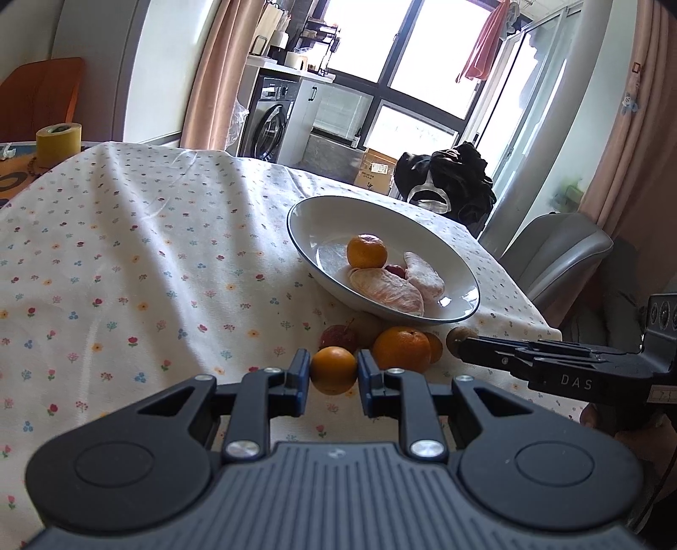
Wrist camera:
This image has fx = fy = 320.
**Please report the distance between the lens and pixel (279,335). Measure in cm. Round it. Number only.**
22

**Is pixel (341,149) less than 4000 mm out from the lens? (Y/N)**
Y

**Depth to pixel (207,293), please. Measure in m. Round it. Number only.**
0.23

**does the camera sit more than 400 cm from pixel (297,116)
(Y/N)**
N

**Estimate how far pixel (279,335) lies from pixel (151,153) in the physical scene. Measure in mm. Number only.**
388

